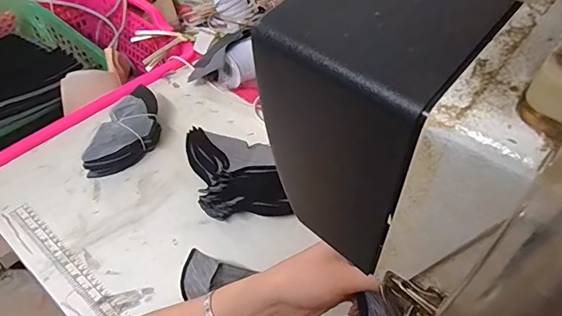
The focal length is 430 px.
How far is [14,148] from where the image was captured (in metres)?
0.672

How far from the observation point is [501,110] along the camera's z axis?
4.76 inches

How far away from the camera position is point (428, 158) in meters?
0.134

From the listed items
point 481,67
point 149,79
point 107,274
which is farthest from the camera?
point 149,79

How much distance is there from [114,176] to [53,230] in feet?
0.371

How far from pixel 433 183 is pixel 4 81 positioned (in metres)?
0.891

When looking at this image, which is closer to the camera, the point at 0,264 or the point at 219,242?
the point at 219,242

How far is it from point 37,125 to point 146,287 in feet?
1.158

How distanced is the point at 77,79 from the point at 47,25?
219 mm

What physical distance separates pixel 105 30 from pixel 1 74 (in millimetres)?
286

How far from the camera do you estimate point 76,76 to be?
759 millimetres

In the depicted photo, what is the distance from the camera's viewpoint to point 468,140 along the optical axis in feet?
0.393

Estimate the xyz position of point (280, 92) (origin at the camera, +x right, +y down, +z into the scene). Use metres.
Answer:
(0.000, -0.030, 0.196)

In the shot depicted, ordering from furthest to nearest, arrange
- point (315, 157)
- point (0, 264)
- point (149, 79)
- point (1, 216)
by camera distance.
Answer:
point (0, 264), point (149, 79), point (1, 216), point (315, 157)

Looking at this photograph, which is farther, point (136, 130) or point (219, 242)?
point (136, 130)

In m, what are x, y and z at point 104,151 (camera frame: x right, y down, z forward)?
(-0.253, -0.009, 0.620)

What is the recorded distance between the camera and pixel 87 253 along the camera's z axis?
0.563 metres

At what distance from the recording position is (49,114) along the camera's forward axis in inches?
28.33

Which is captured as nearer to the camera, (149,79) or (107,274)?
(107,274)

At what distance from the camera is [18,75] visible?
0.820m

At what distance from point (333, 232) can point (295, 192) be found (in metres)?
0.032

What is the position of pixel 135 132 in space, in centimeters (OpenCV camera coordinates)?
(-21.7, -3.9, 64.4)

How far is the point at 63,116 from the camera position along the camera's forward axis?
0.715 metres
